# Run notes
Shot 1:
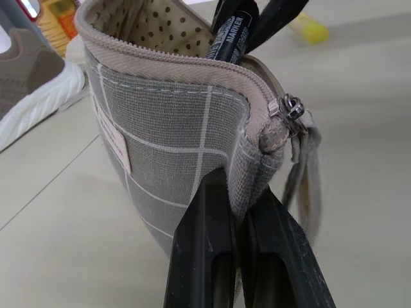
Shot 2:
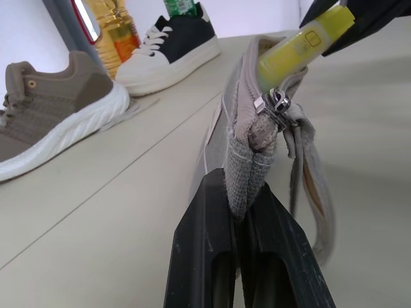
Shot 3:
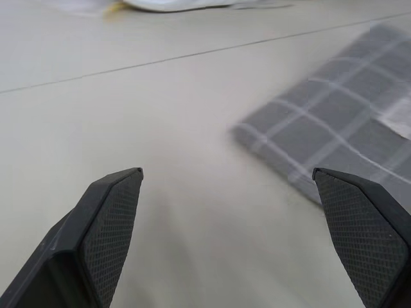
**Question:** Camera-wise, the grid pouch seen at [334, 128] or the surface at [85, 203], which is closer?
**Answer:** surface at [85, 203]

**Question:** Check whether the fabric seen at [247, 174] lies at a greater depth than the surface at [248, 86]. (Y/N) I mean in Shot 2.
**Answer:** N

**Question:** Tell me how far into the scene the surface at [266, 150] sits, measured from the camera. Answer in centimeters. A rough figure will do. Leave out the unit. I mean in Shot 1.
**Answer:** 6

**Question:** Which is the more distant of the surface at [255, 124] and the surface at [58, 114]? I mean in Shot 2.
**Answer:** surface at [58, 114]

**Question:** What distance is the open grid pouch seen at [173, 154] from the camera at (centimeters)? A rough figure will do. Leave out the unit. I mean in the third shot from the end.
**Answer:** 10

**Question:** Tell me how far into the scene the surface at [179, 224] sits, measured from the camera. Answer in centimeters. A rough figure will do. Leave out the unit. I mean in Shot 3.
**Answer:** 12

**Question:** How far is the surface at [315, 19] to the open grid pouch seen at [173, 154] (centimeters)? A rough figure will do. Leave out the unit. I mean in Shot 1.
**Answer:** 38

